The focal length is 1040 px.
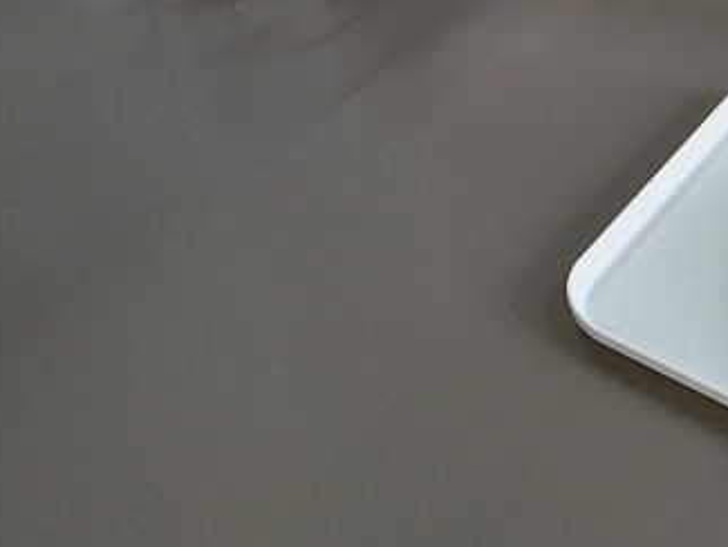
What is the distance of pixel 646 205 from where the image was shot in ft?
1.695

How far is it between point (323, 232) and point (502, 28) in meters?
0.203

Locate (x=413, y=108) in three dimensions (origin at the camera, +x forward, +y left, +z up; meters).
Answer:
(0.607, -0.029, 0.096)

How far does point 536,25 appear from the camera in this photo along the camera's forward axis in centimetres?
65.0

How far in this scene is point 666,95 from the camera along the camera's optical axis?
0.587 m

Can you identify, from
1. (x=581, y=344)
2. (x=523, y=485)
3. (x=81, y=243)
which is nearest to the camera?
(x=523, y=485)

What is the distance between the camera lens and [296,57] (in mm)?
656

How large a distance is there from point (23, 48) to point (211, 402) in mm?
333

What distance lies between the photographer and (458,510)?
42.1 cm

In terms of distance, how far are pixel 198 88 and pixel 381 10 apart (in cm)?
13.2

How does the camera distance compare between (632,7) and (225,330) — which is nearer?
(225,330)

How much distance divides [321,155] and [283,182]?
1.11 inches

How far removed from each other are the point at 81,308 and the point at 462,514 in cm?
22.3

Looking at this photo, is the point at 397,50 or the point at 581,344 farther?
the point at 397,50

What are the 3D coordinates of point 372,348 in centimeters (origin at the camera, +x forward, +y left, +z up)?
(48.5, -0.4, -3.5)

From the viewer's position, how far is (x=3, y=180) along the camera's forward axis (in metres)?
0.606

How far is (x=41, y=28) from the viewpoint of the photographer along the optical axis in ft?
2.334

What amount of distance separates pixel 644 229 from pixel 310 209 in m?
0.175

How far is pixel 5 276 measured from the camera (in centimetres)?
55.1

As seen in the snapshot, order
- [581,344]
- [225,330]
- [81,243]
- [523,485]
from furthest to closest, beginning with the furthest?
[81,243] → [225,330] → [581,344] → [523,485]

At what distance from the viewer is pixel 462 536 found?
412mm

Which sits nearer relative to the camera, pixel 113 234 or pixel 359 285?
pixel 359 285

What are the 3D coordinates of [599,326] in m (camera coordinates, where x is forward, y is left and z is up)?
(0.465, -0.107, -0.024)
